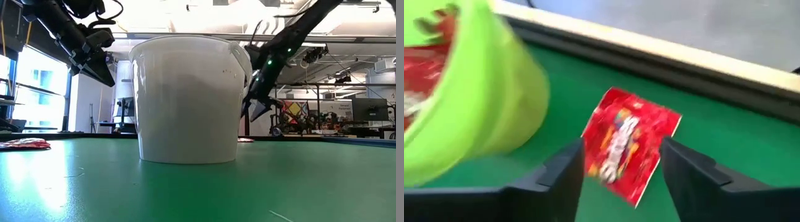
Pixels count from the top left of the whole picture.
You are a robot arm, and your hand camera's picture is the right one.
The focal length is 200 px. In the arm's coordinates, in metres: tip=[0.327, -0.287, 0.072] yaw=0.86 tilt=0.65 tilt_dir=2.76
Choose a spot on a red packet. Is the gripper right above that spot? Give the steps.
Red packet: at (629, 143)
Going straight down, the gripper lands at: (635, 152)
Gap right in the picture ≈ -0.005 m
Gap up in the picture ≈ 0.007 m
Picture right, in the arm's axes = (cos(yaw), sin(yaw)) = (cos(0.86), sin(0.86)) = (0.652, 0.758)
Picture up, in the arm's axes = (-sin(yaw), cos(yaw)) = (-0.758, 0.652)
Move = gap right × picture right + gap up × picture up = -0.005 × (0.652, 0.758) + 0.007 × (-0.758, 0.652) = (-0.009, 0.001) m
Goal = tip + move = (0.327, -0.287) + (-0.009, 0.001) = (0.318, -0.286) m
Length of the move = √((-0.009)² + 0.001²) = 0.009 m
Lined up (within 0.02 m)? 0.009 < 0.02, so yes
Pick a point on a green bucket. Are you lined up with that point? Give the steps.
Green bucket: at (472, 104)
Going straight down, the gripper lands at: (635, 152)
Gap right in the picture ≈ -0.073 m
Gap up in the picture ≈ 0.019 m
Picture right, in the arm's axes = (cos(yaw), sin(yaw)) = (cos(0.86), sin(0.86)) = (0.652, 0.758)
Picture up, in the arm's axes = (-sin(yaw), cos(yaw)) = (-0.758, 0.652)
Move = gap right × picture right + gap up × picture up = -0.073 × (0.652, 0.758) + 0.019 × (-0.758, 0.652) = (-0.062, -0.043) m
Goal = tip + move = (0.327, -0.287) + (-0.062, -0.043) = (0.265, -0.330) m
Length of the move = √((-0.062)² + (-0.043)²) = 0.075 m
Lined up (within 0.02 m)? 0.075 ≥ 0.02, so no
